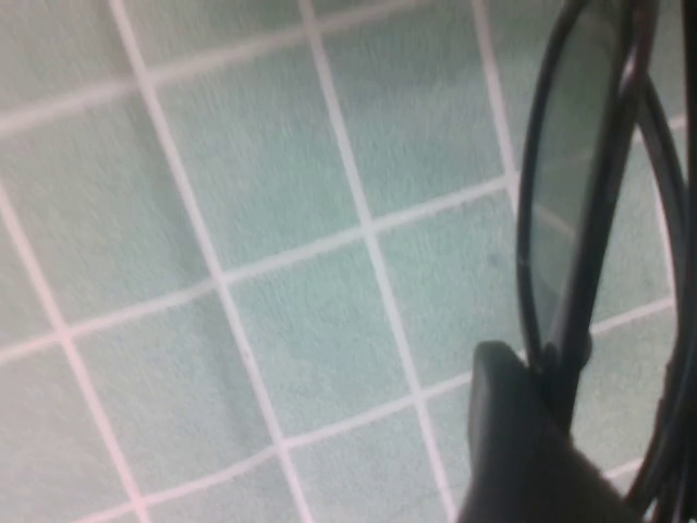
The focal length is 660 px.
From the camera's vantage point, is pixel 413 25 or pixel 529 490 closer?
pixel 529 490

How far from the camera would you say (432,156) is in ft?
0.574

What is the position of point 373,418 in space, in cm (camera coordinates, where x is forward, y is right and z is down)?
(18.8, 0.8, 4.1)

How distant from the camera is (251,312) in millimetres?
175

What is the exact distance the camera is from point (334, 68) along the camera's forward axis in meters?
0.165

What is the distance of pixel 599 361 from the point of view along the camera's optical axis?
199 millimetres

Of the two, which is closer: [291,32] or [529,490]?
[529,490]

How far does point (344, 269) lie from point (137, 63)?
71 mm

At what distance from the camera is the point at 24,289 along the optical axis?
16.3cm

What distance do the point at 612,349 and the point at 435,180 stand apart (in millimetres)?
77

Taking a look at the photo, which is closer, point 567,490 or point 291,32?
point 567,490

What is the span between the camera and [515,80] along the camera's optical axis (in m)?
0.175

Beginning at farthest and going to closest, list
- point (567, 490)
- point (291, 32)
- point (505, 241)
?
1. point (505, 241)
2. point (291, 32)
3. point (567, 490)

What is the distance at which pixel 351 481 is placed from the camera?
19.1cm

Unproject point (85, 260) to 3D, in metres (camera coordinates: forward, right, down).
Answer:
(0.164, -0.064, -0.004)

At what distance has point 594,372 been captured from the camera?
199 mm

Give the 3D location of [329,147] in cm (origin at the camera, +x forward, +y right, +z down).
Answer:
(16.9, -0.4, -3.3)

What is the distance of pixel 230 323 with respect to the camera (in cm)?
17.4

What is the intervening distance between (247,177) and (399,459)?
0.092 meters

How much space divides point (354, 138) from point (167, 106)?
0.047 metres

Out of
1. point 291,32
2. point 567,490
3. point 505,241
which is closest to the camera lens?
point 567,490

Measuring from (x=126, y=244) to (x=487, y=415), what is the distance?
0.108 meters

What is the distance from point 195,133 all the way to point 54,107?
3.2 cm
